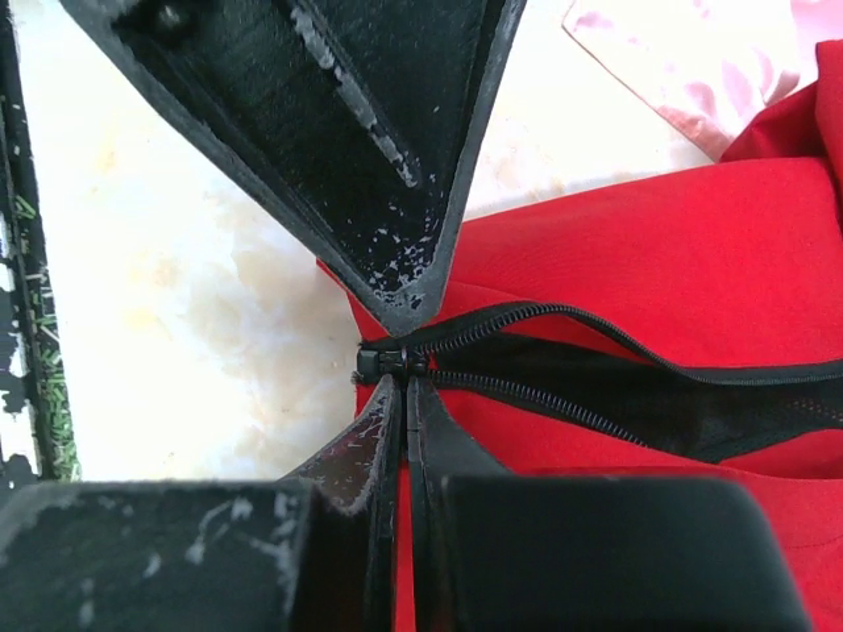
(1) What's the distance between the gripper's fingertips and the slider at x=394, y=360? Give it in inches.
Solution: 0.4
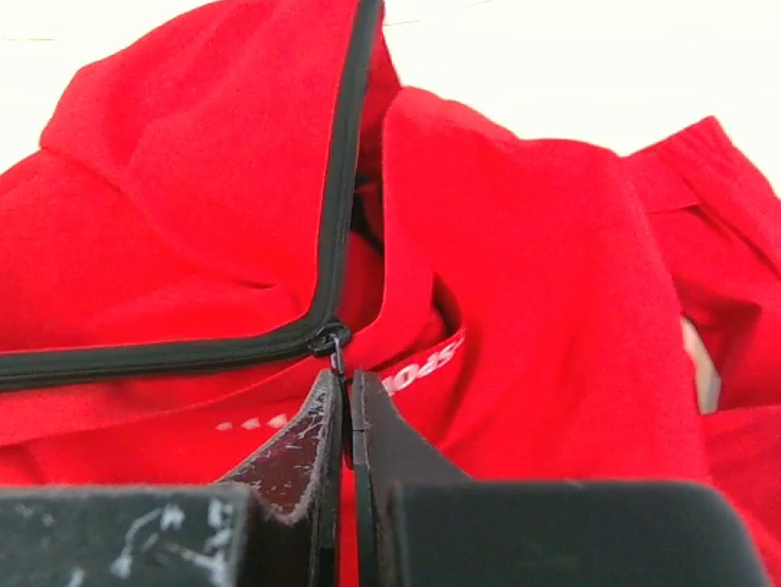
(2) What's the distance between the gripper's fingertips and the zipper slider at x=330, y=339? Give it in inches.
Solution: 0.6
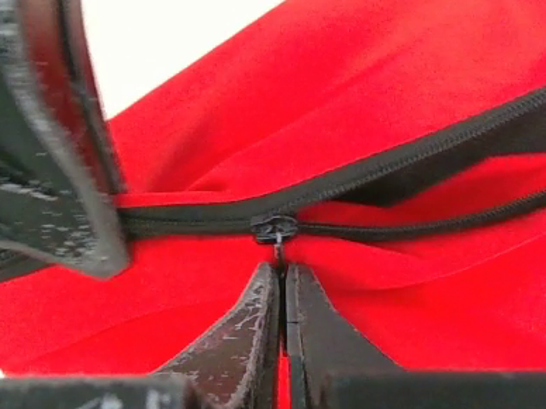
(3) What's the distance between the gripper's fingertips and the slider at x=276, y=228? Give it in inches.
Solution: 0.5
